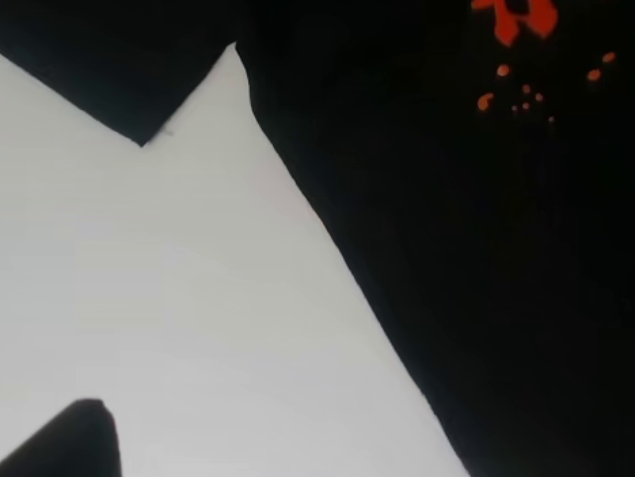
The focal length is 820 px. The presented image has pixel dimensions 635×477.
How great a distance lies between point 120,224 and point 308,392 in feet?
0.39

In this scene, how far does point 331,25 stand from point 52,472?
0.30m

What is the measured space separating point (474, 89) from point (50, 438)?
0.29 m

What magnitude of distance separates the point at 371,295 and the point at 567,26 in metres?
0.14

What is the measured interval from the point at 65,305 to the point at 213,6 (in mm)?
156

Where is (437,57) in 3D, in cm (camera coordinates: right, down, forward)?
(5.4, -8.0, 36.4)

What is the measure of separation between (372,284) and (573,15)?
146mm

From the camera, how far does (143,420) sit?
38.0 centimetres

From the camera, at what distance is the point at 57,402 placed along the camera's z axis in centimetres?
38.7

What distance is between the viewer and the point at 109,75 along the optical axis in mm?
394

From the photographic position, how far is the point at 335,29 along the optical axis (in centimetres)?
37.4

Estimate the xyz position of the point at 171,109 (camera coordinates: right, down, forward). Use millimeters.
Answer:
(-68, -61, 388)

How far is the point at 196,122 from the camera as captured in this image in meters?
0.39

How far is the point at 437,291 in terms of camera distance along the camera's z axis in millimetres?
357

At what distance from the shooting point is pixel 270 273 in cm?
37.5

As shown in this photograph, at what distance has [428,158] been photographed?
36.2 centimetres

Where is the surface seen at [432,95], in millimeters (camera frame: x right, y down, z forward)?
(51, -63, 364)

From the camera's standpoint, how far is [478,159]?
0.36 metres
